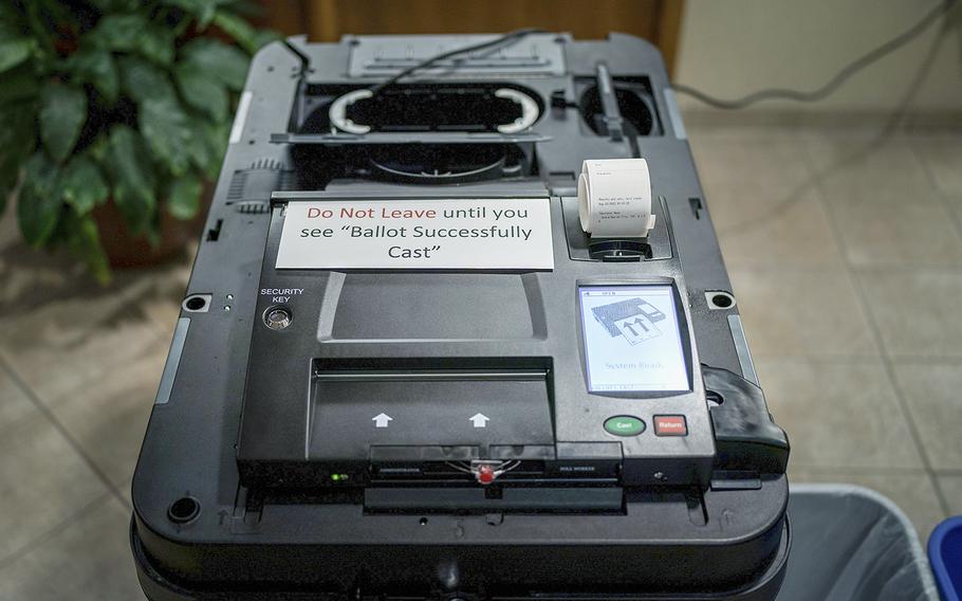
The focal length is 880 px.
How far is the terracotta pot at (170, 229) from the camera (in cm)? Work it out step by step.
Endpoints: (92, 215), (210, 201)
Physical size ≈ 25.4 cm
Size in the image = √((210 - 92)² + (215 - 201)²) = 119 px
Depth = focal length · physical size / size in the image = 880 · 25.4 / 119 = 187.8 cm
